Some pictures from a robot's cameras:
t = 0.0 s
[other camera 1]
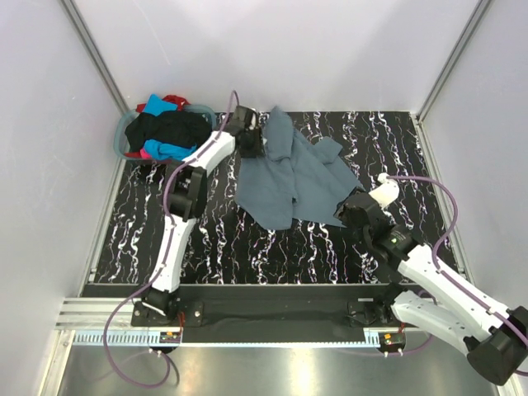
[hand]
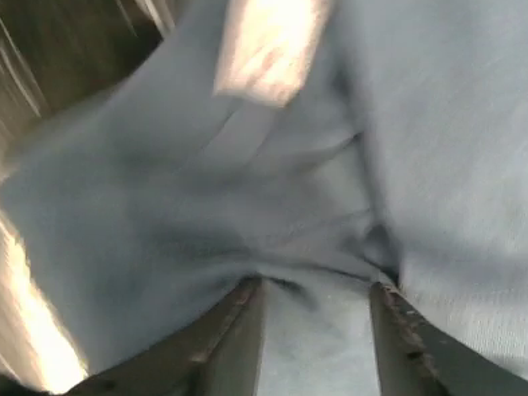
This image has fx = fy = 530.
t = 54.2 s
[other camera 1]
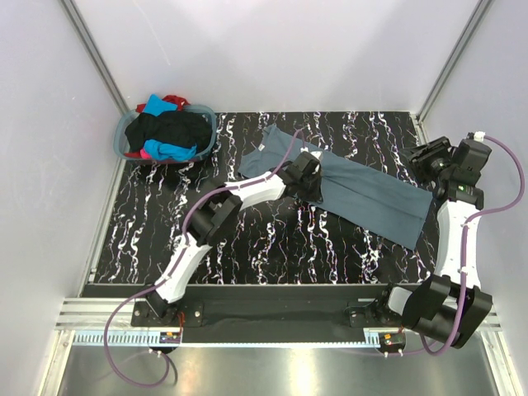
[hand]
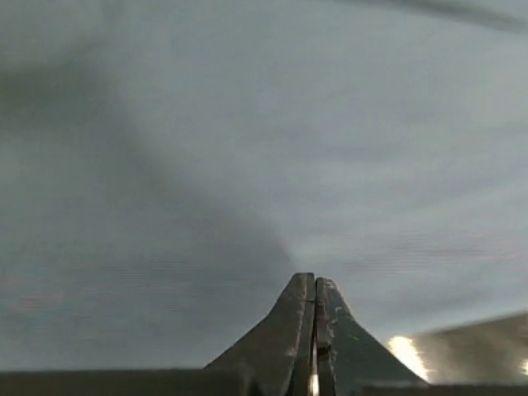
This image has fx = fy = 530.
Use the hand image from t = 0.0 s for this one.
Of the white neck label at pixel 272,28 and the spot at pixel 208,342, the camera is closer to the spot at pixel 208,342.
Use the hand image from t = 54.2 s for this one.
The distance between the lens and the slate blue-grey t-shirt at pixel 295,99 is 15.8 cm.
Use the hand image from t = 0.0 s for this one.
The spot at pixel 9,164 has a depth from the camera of 13.7 cm.
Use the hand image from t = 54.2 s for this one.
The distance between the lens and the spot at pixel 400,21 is 16.9 cm.
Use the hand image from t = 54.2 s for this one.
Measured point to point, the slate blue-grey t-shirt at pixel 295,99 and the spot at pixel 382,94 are 3.2 cm apart.
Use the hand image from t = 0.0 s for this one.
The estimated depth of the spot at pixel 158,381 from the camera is 7.5 cm.
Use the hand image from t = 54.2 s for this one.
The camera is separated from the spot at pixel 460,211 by 19.2 cm.
